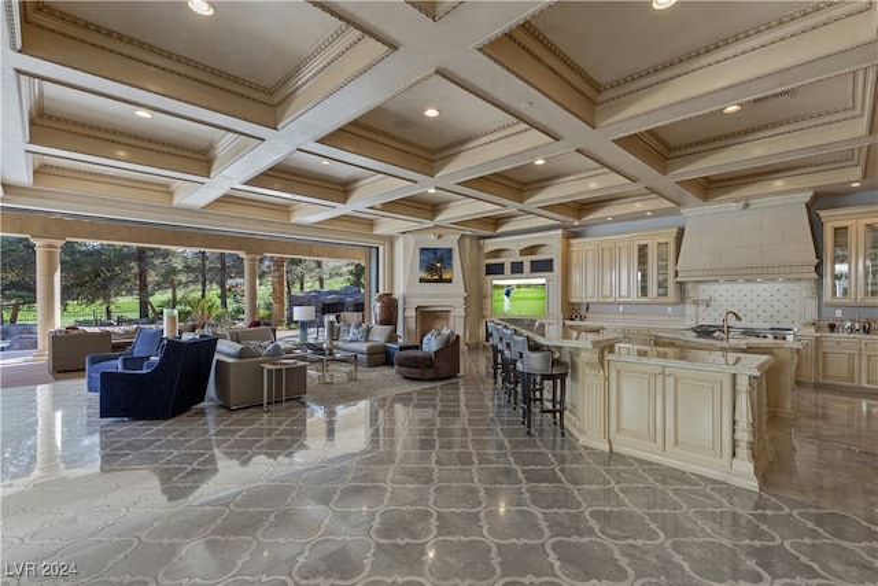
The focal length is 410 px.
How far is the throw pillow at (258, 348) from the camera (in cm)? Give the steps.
Edge pixels: (244, 342), (272, 342)
Real span ~ 39.7 cm
Span in the image = 272 - 244 = 28 px
Distance from the camera = focal length * real span / span in the image = 410 * 39.7 / 28 = 581.3 cm
